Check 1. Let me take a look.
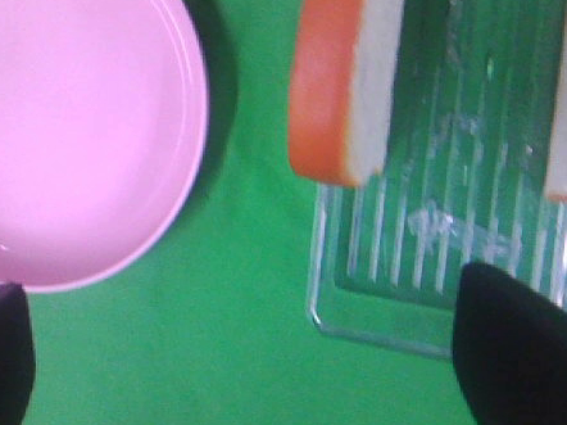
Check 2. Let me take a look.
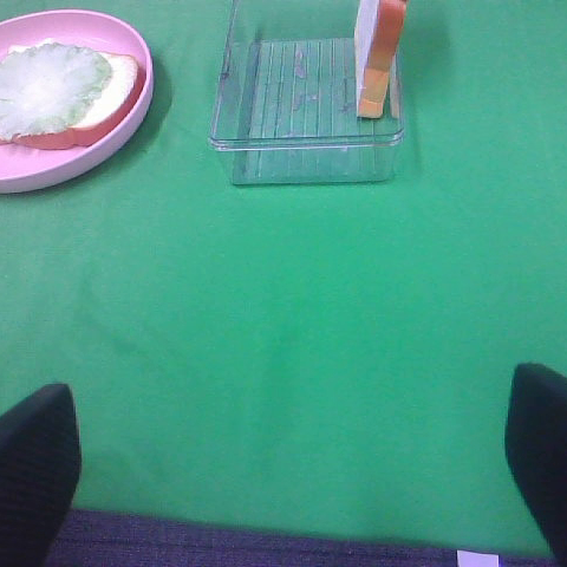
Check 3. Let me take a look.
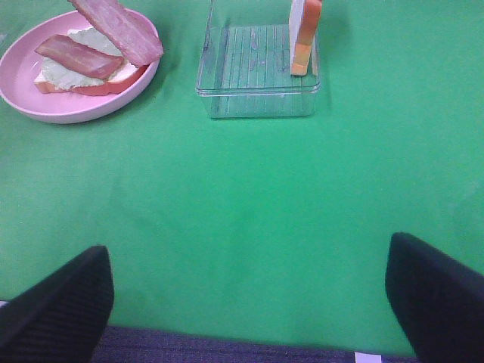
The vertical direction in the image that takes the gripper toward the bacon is up.
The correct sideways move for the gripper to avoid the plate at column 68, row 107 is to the right.
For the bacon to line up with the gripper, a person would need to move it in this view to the right.
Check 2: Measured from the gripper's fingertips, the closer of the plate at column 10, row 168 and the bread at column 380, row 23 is the bread.
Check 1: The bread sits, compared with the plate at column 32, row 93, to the right in the photo.
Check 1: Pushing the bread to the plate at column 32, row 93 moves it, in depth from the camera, farther
